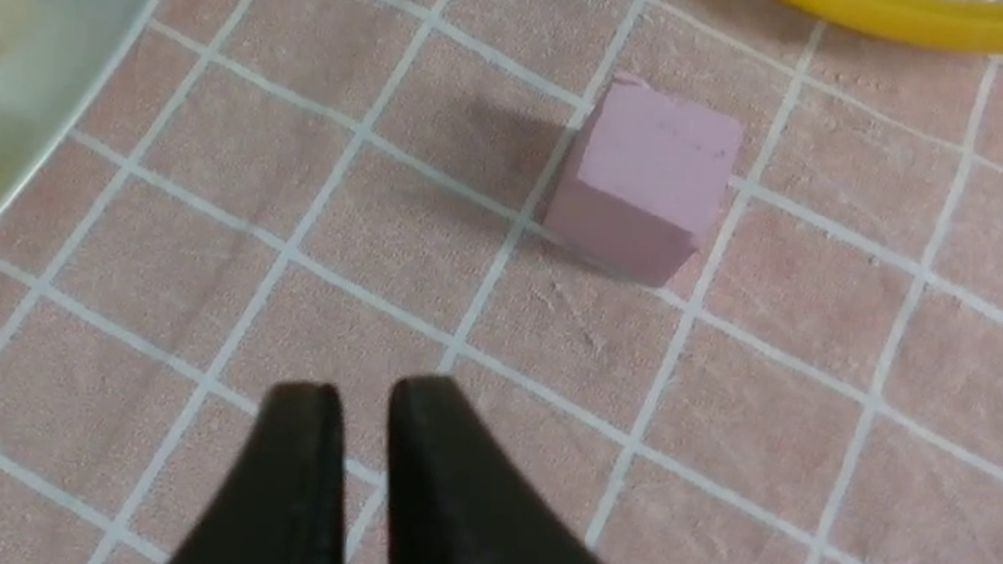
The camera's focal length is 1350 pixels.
> Exceeds 5.7 centimeters in width: the pink cube? (yes/no)
no
> What distance separates the pink cube from the camera? Round it.
32 centimeters
